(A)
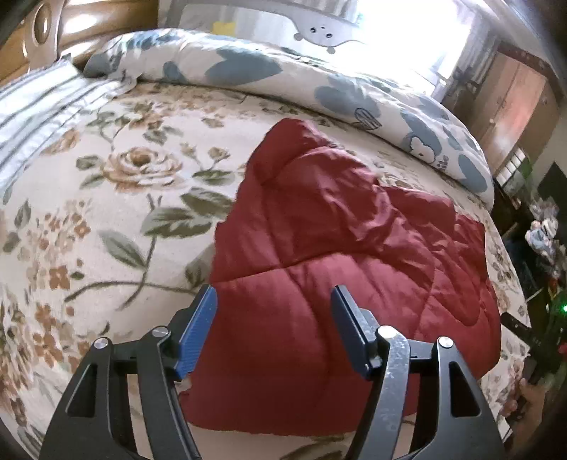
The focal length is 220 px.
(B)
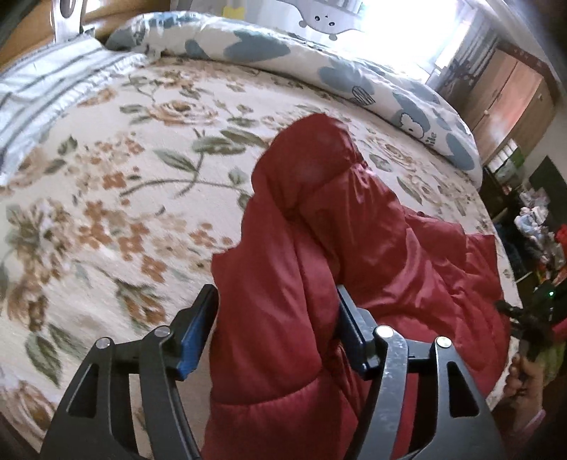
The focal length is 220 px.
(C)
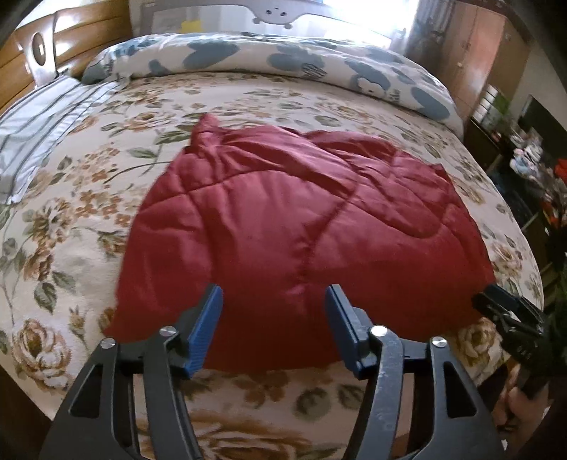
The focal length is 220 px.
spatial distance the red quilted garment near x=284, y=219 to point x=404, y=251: 110 millimetres.
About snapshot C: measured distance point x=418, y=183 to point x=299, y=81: 703 millimetres.
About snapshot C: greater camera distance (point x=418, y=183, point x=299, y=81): Point x=299, y=81.
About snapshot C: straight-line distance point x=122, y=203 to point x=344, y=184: 310 millimetres.
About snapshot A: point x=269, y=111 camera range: 531 millimetres.
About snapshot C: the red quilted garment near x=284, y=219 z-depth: 168 millimetres.
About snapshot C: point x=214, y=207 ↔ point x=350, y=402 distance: 227 millimetres.
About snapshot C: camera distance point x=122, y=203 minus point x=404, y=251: 110 millimetres.
